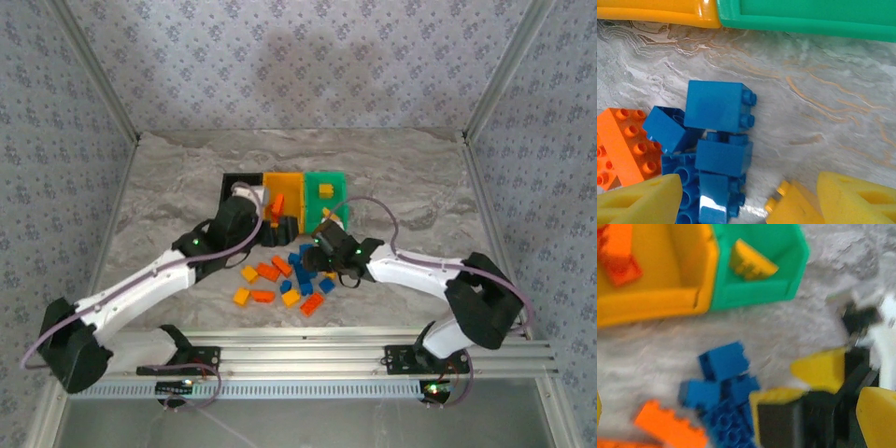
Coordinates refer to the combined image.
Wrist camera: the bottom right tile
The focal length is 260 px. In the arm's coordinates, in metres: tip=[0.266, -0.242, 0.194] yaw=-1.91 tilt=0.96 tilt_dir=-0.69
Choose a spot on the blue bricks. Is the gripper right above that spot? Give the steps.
Blue bricks: pixel (721, 390)
Where the gripper would land: (651, 414)
Offset right in the picture ≈ 0.069 m
Offset up in the picture ≈ 0.024 m
Picture right, in the arm's axes = (cos(yaw), sin(yaw)) = (cos(-1.91), sin(-1.91)) = (-0.333, -0.943)
Picture up, in the arm's axes = (-sin(yaw), cos(yaw)) = (0.943, -0.333)
Move = offset right × picture right + offset up × picture up = 0.069 × (-0.333, -0.943) + 0.024 × (0.943, -0.333) = (0.000, -0.073) m
Target = tip + move = (0.266, -0.242) + (0.000, -0.073) = (0.266, -0.315) m
Length of the move = √(0.000² + (-0.073)²) = 0.073 m
Lined up (within 0.02 m)? 0.073 ≥ 0.02, so no
